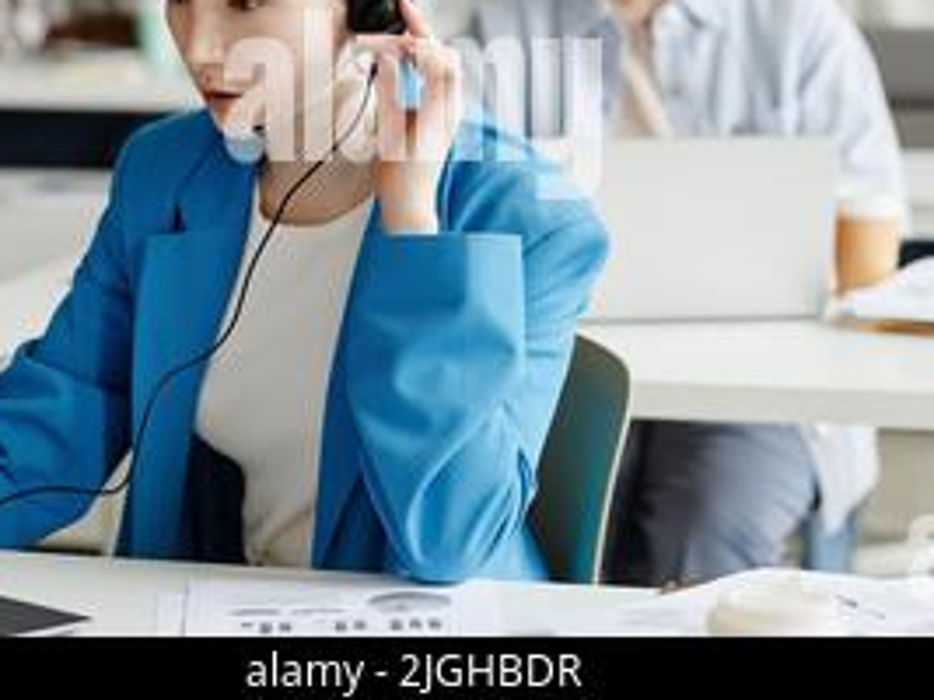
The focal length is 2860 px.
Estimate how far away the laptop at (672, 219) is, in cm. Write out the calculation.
Edge pixels: (545, 152), (829, 146)
Real span ≈ 25.6 cm
Apparent span = √((829 − 545)² + (152 − 146)²) = 284 px
Distance from the camera = focal length × real span / apparent span = 2860 × 25.6 / 284 = 257.8 cm
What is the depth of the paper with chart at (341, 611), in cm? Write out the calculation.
Edge pixels: (183, 607), (499, 607)
Real span ≈ 17.6 cm
Apparent span = 499 − 183 = 316 px
Distance from the camera = focal length × real span / apparent span = 2860 × 17.6 / 316 = 159.3 cm
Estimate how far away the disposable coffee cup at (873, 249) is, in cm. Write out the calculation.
Edge pixels: (846, 212), (846, 294)
Real span ≈ 7.8 cm
Apparent span = 294 − 212 = 82 px
Distance from the camera = focal length × real span / apparent span = 2860 × 7.8 / 82 = 272.0 cm
